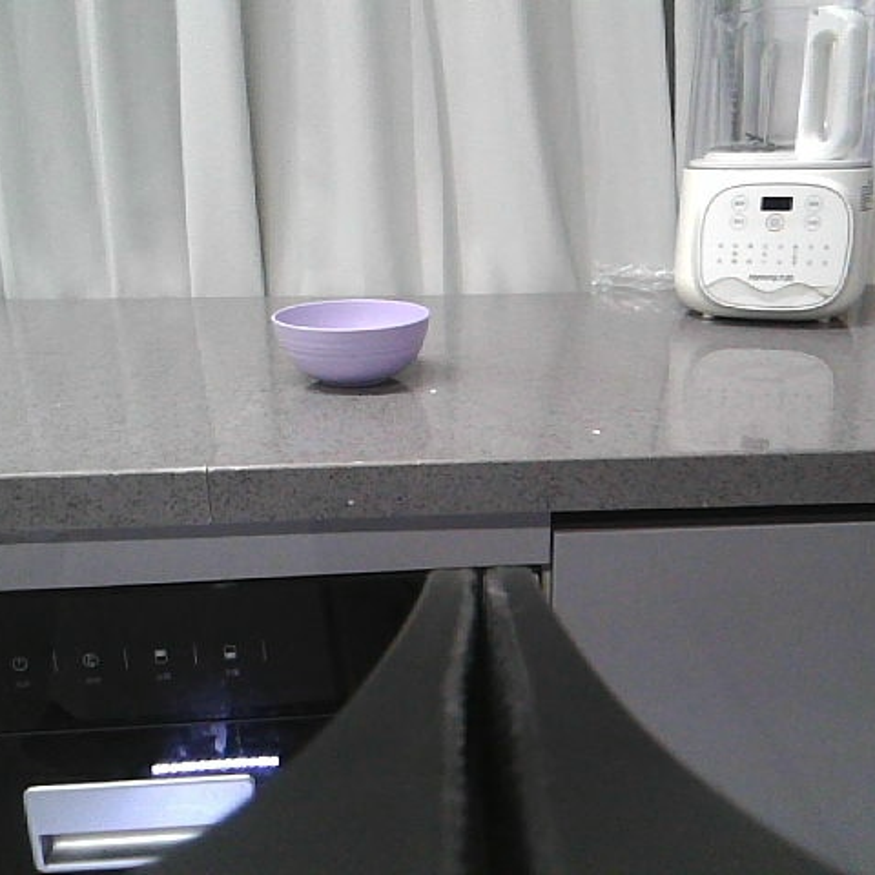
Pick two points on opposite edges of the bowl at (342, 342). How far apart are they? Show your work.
Actual size ≈ 11.5 cm
Opposite edges: (279, 342), (422, 342)
Apparent size = 422 − 279 = 143 px
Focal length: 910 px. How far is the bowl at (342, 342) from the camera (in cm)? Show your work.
Depth = focal length × actual size / apparent size = 910 × 11.5 / 143 = 73.2 cm
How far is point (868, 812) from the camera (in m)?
0.722
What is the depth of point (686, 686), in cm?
67.5
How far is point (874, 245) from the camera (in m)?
1.232
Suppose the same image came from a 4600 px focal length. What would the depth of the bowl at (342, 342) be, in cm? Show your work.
Depth = focal length × actual size / apparent size = 4600 × 11.5 / 143 = 369.9 cm
